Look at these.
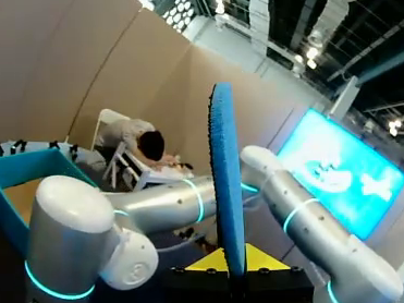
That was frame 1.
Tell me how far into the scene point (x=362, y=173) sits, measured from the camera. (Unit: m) approx. 1.47 m
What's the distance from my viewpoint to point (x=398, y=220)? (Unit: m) approx. 1.67 m
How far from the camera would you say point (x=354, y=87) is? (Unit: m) approx. 5.94 m
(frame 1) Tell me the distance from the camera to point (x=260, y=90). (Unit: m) approx. 2.26 m
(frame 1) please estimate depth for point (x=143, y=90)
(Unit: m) approx. 2.64 m
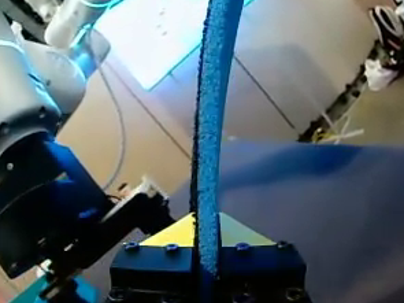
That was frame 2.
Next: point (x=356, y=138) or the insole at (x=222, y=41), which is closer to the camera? the insole at (x=222, y=41)
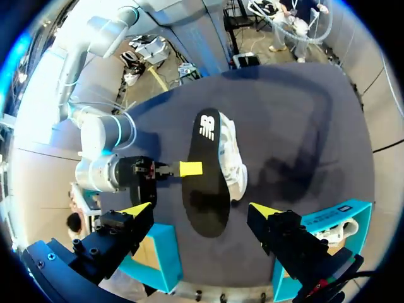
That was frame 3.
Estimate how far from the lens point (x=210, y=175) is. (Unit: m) approx. 0.24 m
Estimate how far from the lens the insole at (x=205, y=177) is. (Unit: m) approx. 0.24 m
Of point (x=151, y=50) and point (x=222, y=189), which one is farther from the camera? point (x=151, y=50)
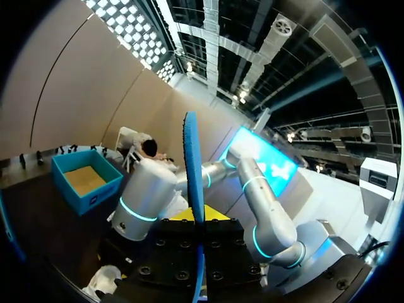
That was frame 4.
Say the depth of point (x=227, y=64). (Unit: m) approx. 5.04 m
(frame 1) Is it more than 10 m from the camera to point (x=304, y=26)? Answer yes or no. no
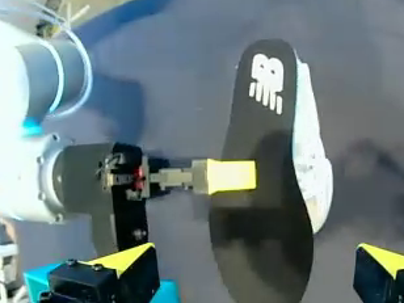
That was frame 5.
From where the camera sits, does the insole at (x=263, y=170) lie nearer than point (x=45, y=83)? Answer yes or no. yes
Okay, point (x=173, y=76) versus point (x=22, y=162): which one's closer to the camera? point (x=22, y=162)
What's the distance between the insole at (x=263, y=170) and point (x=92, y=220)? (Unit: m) approx. 0.16 m
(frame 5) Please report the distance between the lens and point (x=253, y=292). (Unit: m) approx. 0.22 m
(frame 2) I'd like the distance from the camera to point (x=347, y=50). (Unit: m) approx. 2.37 m
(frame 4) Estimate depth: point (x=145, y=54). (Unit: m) approx. 4.79 m
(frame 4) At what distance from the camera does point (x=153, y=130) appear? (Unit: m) approx. 2.57 m
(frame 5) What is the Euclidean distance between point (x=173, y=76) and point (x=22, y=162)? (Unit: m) approx. 0.36 m
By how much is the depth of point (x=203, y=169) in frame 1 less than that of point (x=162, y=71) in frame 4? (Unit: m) 4.09 m
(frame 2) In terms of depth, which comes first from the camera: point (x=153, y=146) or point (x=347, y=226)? point (x=347, y=226)
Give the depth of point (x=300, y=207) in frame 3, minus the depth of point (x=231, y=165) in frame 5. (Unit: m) 0.12 m
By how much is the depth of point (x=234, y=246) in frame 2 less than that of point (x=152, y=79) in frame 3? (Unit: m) 1.74 m
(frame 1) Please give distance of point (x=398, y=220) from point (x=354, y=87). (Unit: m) approx. 5.80 m
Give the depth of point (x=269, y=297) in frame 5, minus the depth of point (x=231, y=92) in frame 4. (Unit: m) -6.97 m
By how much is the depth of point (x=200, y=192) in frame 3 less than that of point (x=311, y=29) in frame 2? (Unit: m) 2.01 m
